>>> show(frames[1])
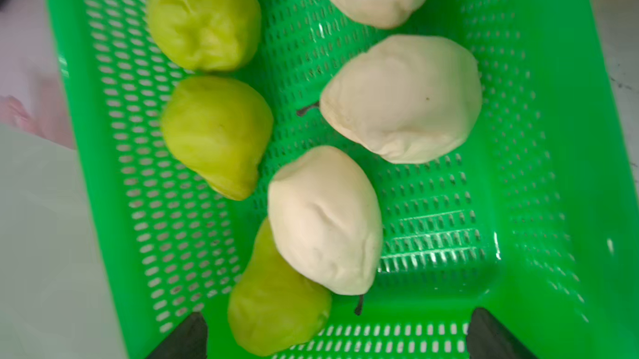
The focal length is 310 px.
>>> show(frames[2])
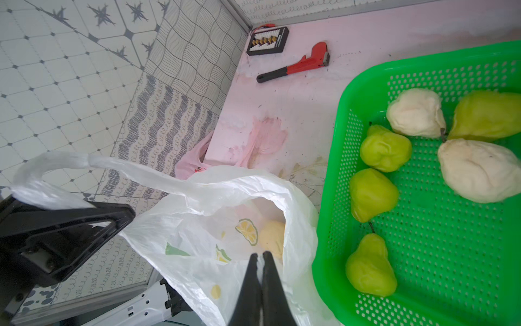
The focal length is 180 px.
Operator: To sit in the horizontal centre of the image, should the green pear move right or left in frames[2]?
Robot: left
